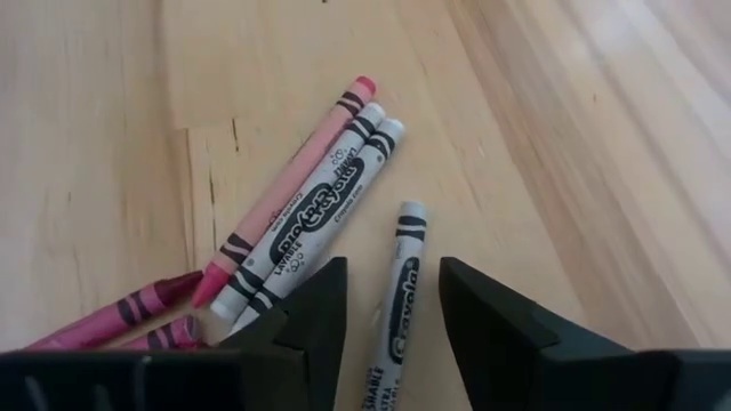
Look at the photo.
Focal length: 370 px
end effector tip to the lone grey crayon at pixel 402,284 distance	0.6 centimeters.
